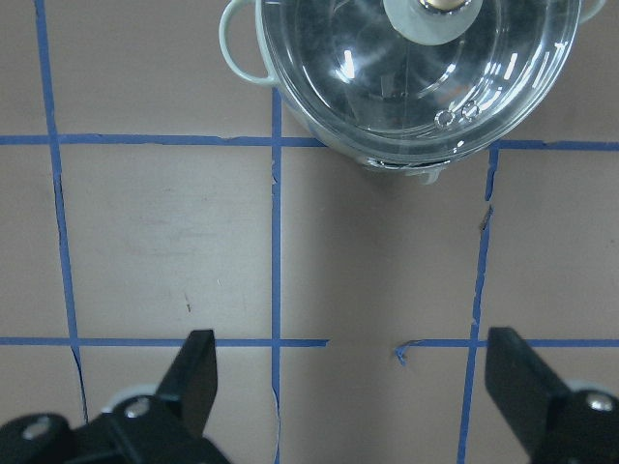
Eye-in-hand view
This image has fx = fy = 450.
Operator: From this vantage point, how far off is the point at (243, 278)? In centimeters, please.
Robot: Close to 51.9 cm.
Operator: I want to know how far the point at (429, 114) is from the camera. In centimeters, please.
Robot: That's 43.3 cm.
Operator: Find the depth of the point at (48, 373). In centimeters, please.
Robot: I'd estimate 54.0 cm.
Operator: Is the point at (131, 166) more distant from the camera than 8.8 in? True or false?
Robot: true
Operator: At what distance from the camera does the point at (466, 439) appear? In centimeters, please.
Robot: Looks like 57.3 cm.
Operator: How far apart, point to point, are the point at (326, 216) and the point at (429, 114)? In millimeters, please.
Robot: About 154 mm apart.
